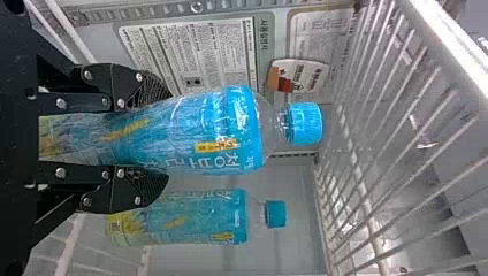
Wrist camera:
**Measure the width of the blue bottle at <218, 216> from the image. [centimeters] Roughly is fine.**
6

